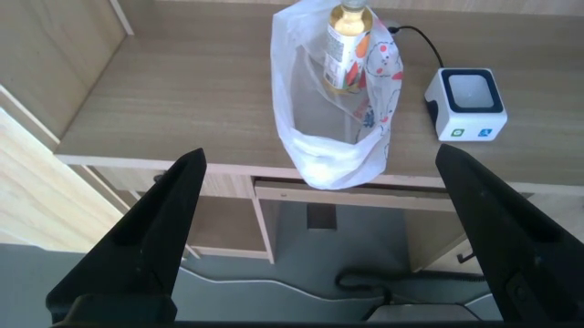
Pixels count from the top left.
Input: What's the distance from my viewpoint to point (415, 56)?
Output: 0.625 meters
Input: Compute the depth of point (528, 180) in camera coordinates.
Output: 0.465 meters
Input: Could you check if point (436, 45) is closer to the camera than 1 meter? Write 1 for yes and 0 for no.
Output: 1
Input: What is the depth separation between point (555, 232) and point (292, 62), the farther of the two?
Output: 0.464 meters
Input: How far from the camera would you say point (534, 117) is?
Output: 0.535 meters
